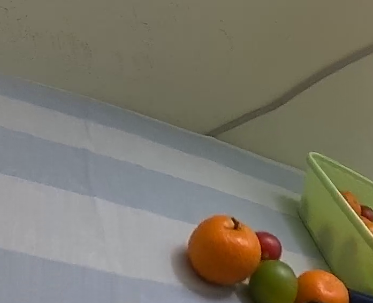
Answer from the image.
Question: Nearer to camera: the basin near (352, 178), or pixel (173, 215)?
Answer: Closer: pixel (173, 215)

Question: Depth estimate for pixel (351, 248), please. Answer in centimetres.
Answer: 28.5 cm, roughly.

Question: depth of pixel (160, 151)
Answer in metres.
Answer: 0.360 m or so.

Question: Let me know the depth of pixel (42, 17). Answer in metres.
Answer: Maybe 0.356 m.

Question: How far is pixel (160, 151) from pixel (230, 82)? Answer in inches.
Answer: 5.3 in

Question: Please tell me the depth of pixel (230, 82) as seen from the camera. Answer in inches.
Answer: About 17.4 in.

